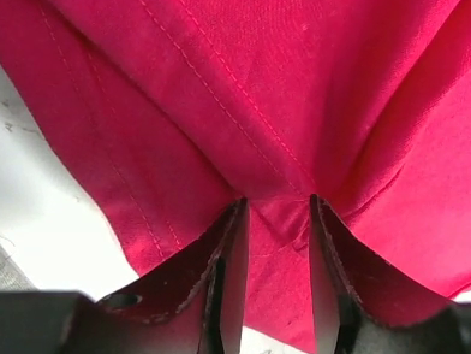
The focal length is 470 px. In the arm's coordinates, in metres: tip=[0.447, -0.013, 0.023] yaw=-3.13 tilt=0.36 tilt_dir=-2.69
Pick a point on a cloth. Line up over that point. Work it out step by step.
Cloth: at (413, 40)
Going straight down, the gripper lands at: (273, 202)
Error right in the picture ~ 0.033 m
Error up in the picture ~ 0.057 m
Picture right, in the arm's axes = (cos(yaw), sin(yaw)) = (cos(-3.13), sin(-3.13)) = (-1.000, -0.012)
Picture up, in the arm's axes = (-sin(yaw), cos(yaw)) = (0.012, -1.000)
Move = error right * picture right + error up * picture up = 0.033 * (-1.000, -0.012) + 0.057 * (0.012, -1.000) = (-0.032, -0.057) m
Goal = tip + move = (0.447, -0.013) + (-0.032, -0.057) = (0.415, -0.070) m
Length of the move = sqrt((-0.032)**2 + (-0.057)**2) = 0.065 m
Lined up before moving (within 0.02 m)? 0.065 >= 0.02, so no
